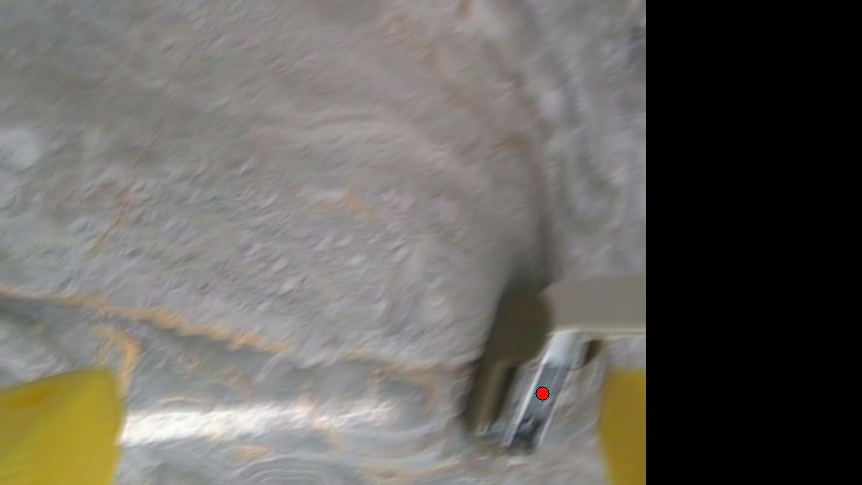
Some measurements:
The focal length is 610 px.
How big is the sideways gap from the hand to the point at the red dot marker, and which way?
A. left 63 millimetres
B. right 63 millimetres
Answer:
B.
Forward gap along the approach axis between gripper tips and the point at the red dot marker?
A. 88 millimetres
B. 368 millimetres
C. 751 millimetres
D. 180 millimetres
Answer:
A.
